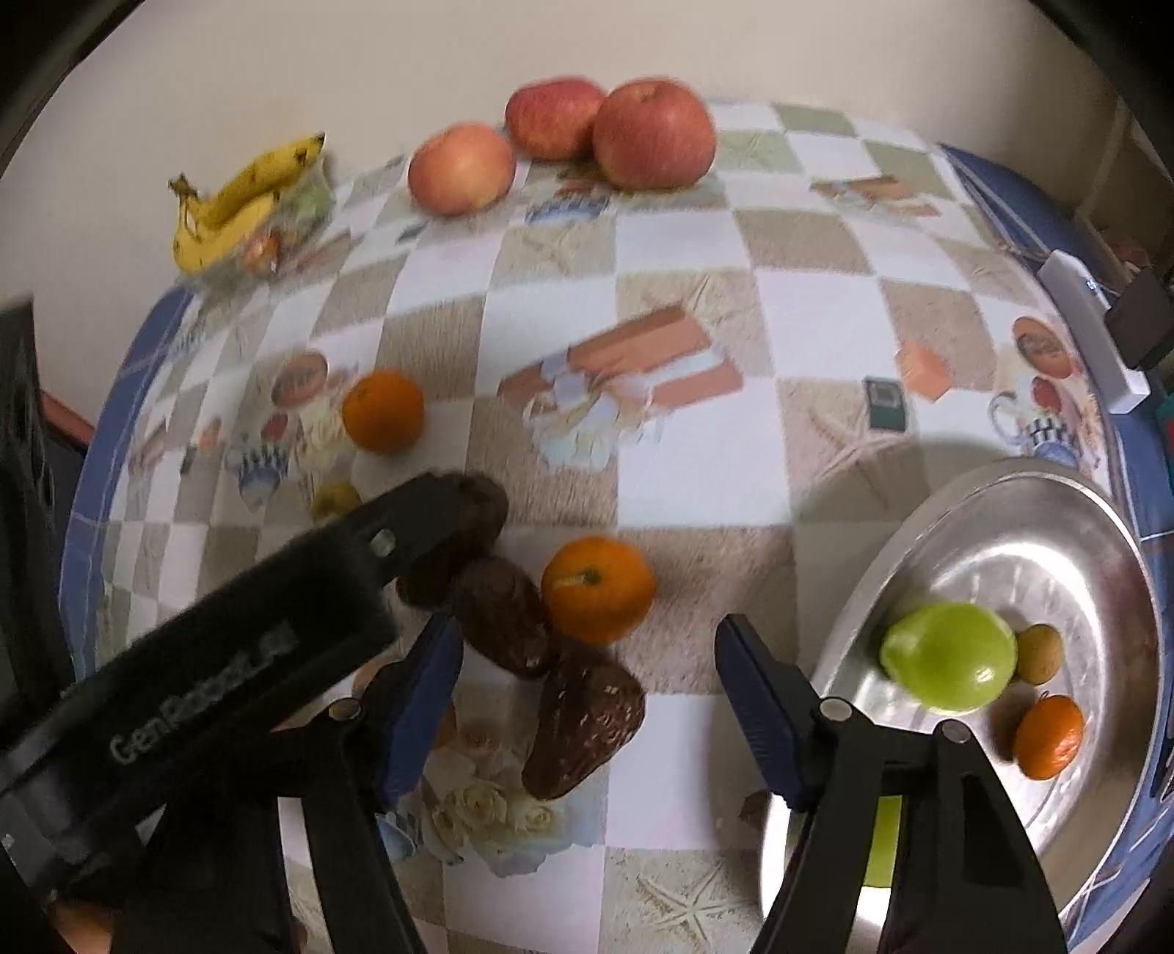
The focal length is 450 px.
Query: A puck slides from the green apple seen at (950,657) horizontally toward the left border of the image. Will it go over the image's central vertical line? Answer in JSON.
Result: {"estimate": "yes"}
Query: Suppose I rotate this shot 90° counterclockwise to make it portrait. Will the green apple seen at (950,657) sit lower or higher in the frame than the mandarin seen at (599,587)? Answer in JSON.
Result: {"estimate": "higher"}
